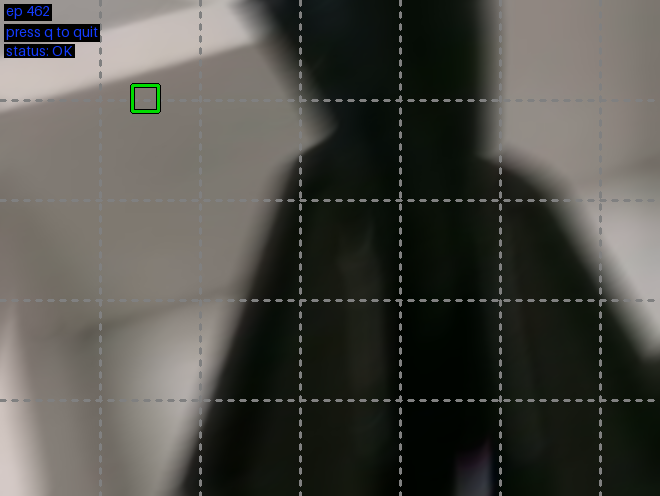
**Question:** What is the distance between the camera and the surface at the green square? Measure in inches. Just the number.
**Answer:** 11.8

